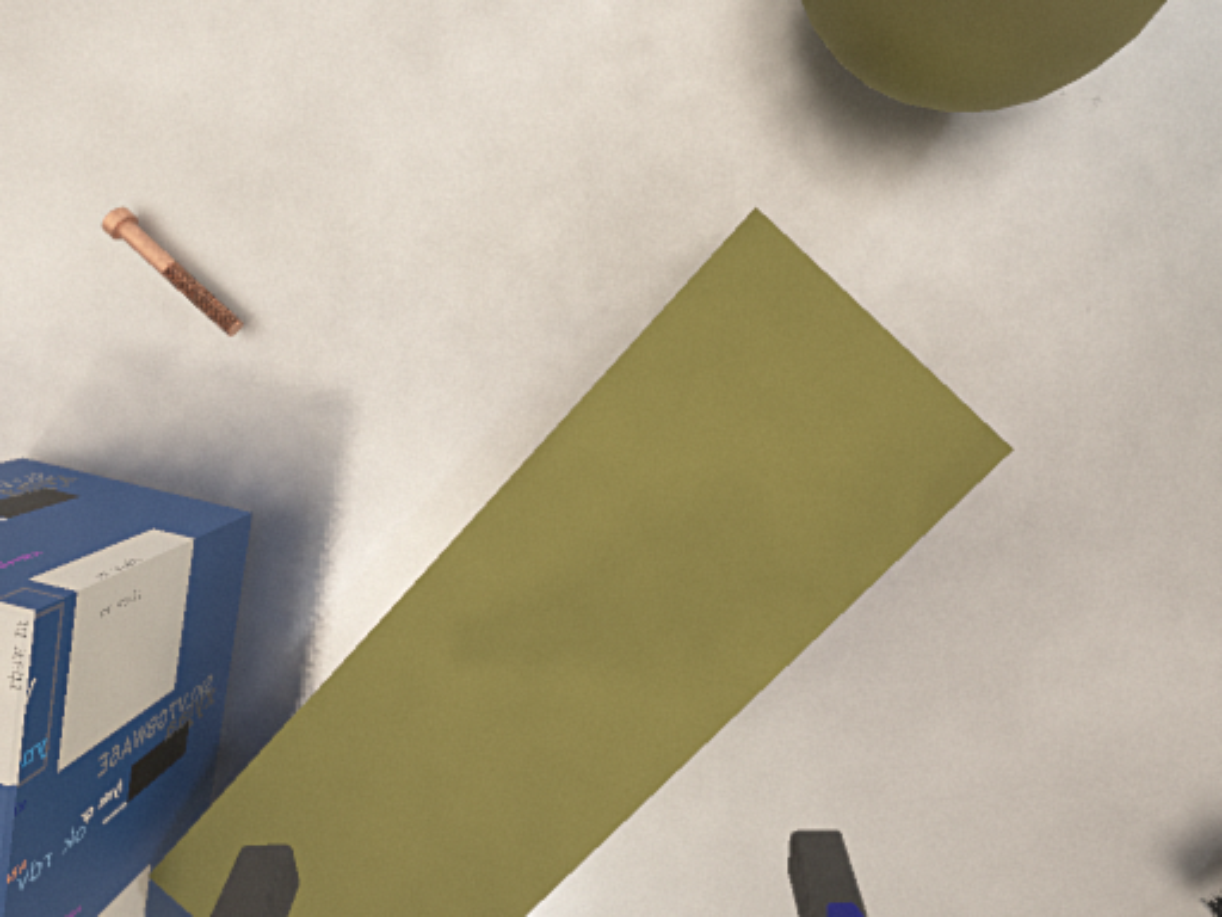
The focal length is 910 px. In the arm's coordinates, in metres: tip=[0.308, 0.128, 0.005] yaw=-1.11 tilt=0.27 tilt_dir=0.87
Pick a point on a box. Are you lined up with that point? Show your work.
Box: at (108, 684)
Going straight down, the gripper lands at: (581, 728)
Gap right in the picture ≈ -0.075 m
Gap up in the picture ≈ 0.013 m
Picture right, in the arm's axes = (cos(yaw), sin(yaw)) = (cos(-1.11), sin(-1.11)) = (0.445, -0.896)
Picture up, in the arm's axes = (-sin(yaw), cos(yaw)) = (0.896, 0.445)
Move = gap right × picture right + gap up × picture up = -0.075 × (0.445, -0.896) + 0.013 × (0.896, 0.445) = (-0.022, 0.073) m
Goal = tip + move = (0.308, 0.128) + (-0.022, 0.073) = (0.286, 0.201) m
Distance to move = √((-0.022)² + 0.073²) = 0.076 m
Lined up (within 0.02 m)? 0.076 ≥ 0.02, so no
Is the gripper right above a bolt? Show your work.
Bolt: at (168, 268)
Going straight down, the gripper lands at: (581, 728)
Gap right in the picture ≈ -0.081 m
Gap up in the picture ≈ 0.080 m
Picture right, in the arm's axes = (cos(yaw), sin(yaw)) = (cos(-1.11), sin(-1.11)) = (0.445, -0.896)
Picture up, in the arm's axes = (-sin(yaw), cos(yaw)) = (0.896, 0.445)
Move = gap right × picture right + gap up × picture up = -0.081 × (0.445, -0.896) + 0.080 × (0.896, 0.445) = (0.036, 0.108) m
Goal = tip + move = (0.308, 0.128) + (0.036, 0.108) = (0.344, 0.236) m
Distance to move = √(0.036² + 0.108²) = 0.114 m
Lined up (within 0.02 m)? 0.114 ≥ 0.02, so no
